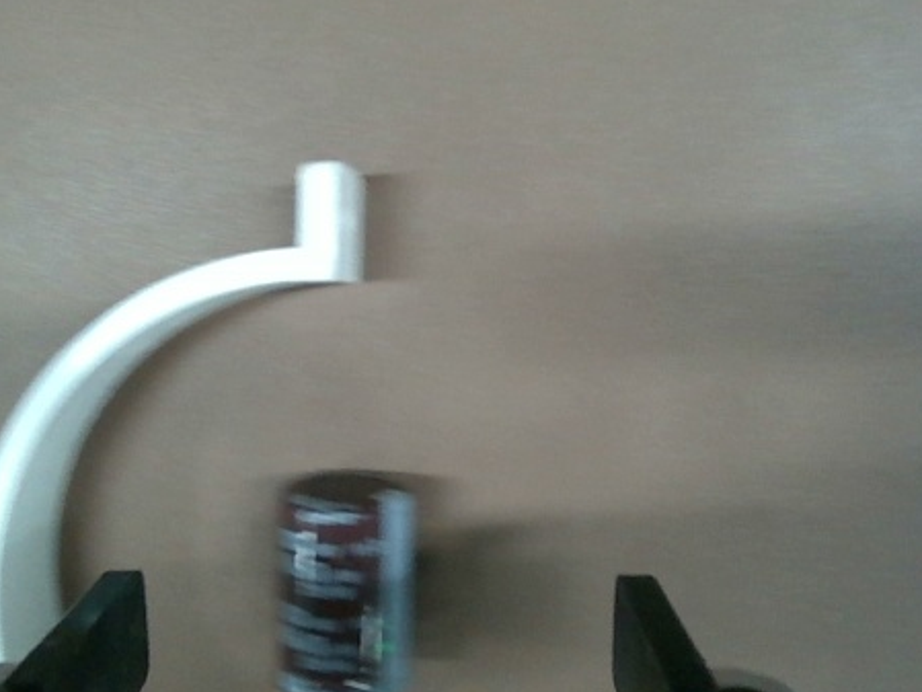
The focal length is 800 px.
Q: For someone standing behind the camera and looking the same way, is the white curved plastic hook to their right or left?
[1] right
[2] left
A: [2]
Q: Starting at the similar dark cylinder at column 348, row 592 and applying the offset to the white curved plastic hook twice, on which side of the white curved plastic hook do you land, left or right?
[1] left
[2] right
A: [1]
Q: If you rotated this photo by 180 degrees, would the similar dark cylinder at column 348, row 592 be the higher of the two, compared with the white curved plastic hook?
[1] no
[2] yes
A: [2]
